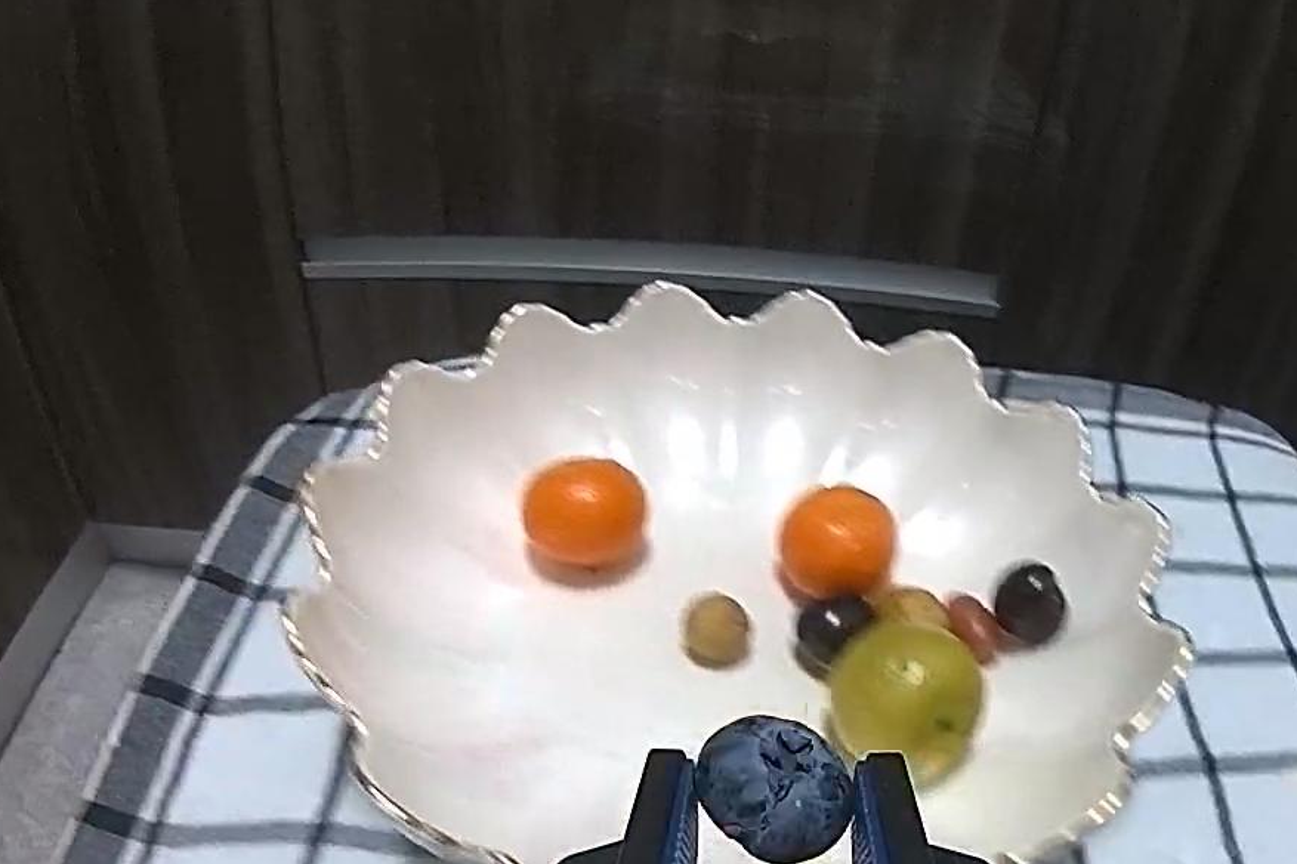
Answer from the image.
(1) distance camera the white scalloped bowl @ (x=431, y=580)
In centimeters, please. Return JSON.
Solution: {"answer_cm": 29.8}
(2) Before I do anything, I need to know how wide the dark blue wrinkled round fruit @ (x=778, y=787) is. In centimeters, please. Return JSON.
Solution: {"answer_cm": 2.2}
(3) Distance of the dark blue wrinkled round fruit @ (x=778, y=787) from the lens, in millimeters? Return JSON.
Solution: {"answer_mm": 116}
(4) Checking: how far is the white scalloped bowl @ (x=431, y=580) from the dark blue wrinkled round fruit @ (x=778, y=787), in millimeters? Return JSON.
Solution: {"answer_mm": 218}
